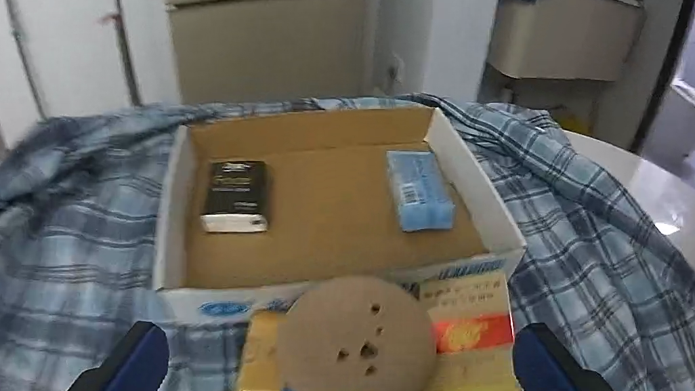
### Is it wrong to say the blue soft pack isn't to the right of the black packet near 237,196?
yes

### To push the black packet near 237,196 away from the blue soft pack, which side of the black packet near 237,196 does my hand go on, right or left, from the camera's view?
right

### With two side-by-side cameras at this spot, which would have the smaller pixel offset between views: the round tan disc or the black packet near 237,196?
the black packet

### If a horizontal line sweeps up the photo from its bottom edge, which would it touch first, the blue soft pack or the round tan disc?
the round tan disc

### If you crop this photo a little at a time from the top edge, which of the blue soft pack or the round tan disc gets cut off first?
the blue soft pack

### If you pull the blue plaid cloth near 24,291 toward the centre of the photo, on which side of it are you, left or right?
right

